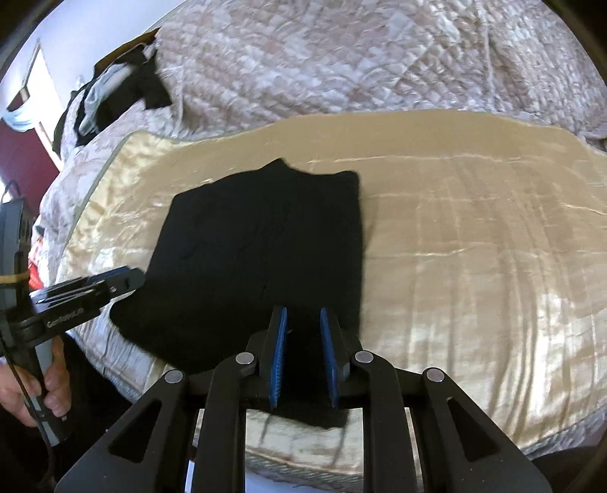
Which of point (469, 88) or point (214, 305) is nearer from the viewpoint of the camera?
point (214, 305)

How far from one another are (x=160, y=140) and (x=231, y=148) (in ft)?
0.775

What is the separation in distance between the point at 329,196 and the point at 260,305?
0.364 feet

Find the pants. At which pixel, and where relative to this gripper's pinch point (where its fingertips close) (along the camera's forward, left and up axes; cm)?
(262, 250), offset (4.5, 3.1, 3.9)

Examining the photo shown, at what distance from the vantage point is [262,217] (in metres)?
0.196

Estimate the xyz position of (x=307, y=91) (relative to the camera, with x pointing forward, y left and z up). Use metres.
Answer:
(0.433, -0.011, 0.364)

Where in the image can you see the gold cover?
[474, 243]

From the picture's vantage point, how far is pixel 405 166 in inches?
9.00

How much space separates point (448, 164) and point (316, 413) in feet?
0.883

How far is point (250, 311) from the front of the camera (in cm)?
14.8

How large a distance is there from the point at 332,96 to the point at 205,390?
54.6cm

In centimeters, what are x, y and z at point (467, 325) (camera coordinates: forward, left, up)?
(11.5, -10.5, -4.5)

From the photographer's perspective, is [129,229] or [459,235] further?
[129,229]

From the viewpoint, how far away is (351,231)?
0.579 ft

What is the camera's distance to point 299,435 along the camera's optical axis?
0.106m

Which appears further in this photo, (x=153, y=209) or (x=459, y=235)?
(x=153, y=209)

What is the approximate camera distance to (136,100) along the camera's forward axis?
42.5 centimetres

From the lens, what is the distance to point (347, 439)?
0.099 meters

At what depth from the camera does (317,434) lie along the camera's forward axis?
10.4 centimetres
